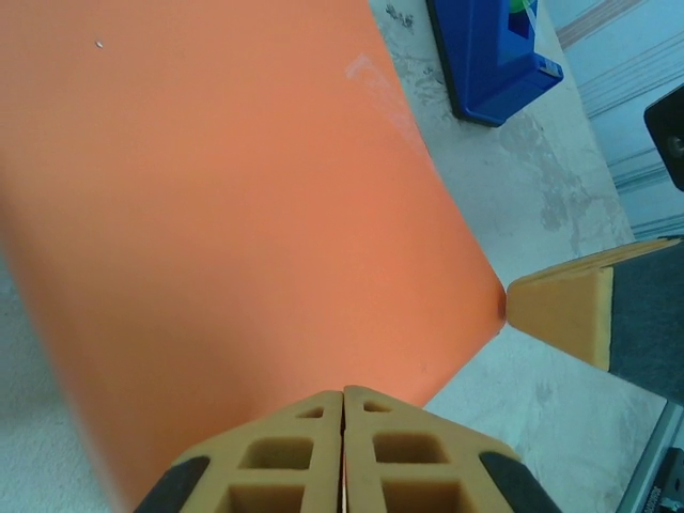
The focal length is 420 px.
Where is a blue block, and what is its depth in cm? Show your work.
Location: (495, 74)
Opposite edges: (442, 68), (533, 45)
Size in pixels = √((533 - 442)² + (68 - 45)²) = 94 px
Physical size ≈ 7.1 cm
Distance from the camera = focal length · physical size / size in pixels = 420 · 7.1 / 94 = 31.7 cm
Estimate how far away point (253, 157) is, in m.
0.122
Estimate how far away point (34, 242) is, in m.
0.090
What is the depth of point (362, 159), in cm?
15.0
